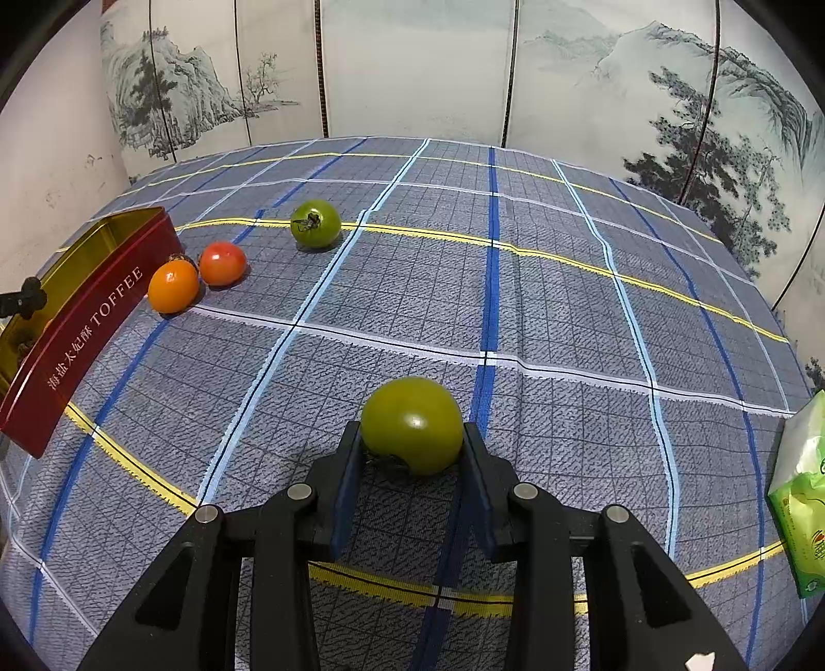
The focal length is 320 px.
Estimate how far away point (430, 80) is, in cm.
58.3
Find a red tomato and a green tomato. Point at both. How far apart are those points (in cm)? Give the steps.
Red tomato: pixel (221, 264), depth ≈ 17.8 cm
Green tomato: pixel (411, 418), depth ≈ 10.0 cm
Difference across the image ≈ 14.7 cm
Depth difference = 17.8 − 10.0 = 7.8 cm
Straight-line distance = √(difference across the image² + depth difference²) = √(14.7² + 7.8²) = 16.6 cm
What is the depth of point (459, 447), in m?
0.106
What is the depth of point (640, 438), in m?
0.123
